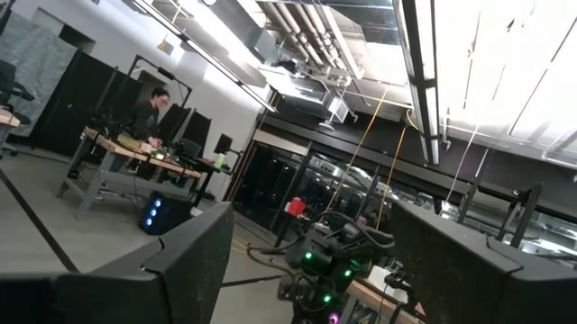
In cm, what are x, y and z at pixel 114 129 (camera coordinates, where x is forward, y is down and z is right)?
(332.9, -41.1, -201.3)

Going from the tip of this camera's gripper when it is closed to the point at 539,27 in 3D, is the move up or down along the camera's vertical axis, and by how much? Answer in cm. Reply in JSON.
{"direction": "up", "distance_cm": 114.7}

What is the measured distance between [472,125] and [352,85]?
192.8 cm

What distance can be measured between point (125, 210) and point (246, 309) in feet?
7.48

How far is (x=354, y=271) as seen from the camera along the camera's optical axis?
21.19 inches

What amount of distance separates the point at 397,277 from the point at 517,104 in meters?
2.94

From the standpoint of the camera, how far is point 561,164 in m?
4.03

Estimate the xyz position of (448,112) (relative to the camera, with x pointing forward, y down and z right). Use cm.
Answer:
(434.9, -78.0, 237.3)

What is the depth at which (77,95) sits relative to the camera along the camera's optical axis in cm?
437.0

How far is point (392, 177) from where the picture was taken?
5064 millimetres

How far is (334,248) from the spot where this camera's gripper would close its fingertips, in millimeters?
455

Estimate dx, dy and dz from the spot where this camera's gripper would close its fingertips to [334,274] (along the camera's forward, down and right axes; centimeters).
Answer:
(42.5, 18.3, 7.0)

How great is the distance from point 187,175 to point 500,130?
14.865 ft

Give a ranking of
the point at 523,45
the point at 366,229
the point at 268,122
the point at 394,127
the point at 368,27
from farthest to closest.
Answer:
the point at 268,122
the point at 394,127
the point at 523,45
the point at 368,27
the point at 366,229

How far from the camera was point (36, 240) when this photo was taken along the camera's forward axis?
2408mm

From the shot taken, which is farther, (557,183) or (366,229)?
(557,183)

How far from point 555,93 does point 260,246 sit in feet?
14.99

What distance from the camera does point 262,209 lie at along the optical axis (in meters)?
6.00

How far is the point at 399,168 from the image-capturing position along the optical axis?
198.94 inches

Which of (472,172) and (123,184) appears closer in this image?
(123,184)

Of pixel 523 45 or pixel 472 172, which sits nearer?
pixel 523 45

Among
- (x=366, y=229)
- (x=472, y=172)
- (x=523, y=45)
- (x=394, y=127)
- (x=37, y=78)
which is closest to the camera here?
(x=366, y=229)

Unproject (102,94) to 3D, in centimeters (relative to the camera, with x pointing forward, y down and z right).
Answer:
(454.0, -111.4, -294.9)

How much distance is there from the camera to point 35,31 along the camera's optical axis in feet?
12.37

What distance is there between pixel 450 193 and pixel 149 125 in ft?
14.83

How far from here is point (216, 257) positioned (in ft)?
0.28

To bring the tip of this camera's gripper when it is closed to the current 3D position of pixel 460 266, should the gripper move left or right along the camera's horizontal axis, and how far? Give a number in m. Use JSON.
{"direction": "right", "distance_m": 0.032}
